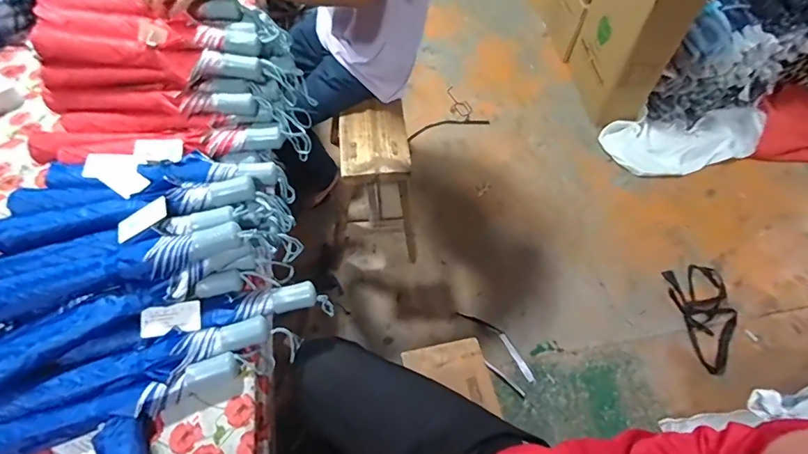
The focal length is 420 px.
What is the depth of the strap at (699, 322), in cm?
143.4
